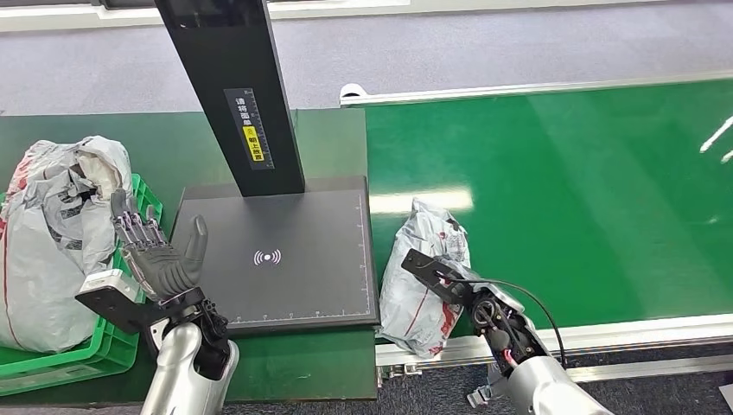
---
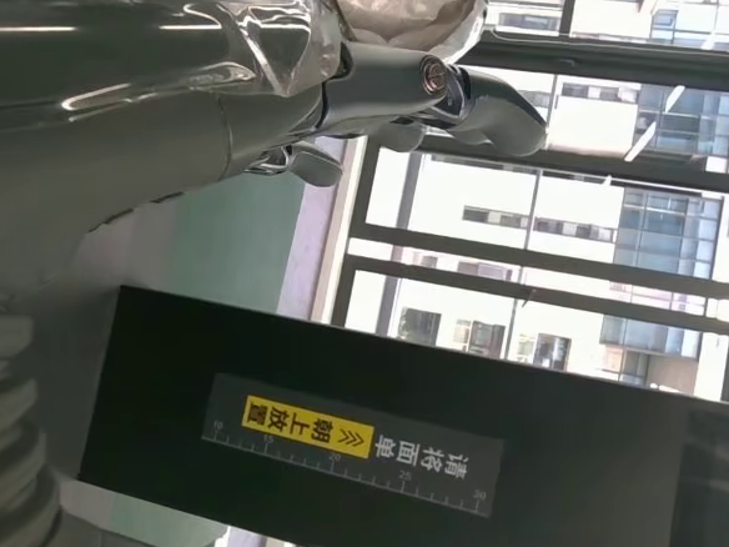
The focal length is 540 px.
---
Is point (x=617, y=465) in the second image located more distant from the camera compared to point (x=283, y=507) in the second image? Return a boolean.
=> false
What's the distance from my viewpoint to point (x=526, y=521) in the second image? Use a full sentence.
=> Relative to the camera, point (x=526, y=521) in the second image sits at a depth of 13 inches.
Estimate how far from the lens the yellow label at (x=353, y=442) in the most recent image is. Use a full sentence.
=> Measured from the camera, the yellow label at (x=353, y=442) in the most recent image is 14 inches away.
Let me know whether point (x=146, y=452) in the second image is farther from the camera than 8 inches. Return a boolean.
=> true
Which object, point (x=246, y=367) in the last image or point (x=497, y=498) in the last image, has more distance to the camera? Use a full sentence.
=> Of point (x=246, y=367) in the last image and point (x=497, y=498) in the last image, the one sitting further away is point (x=246, y=367) in the last image.
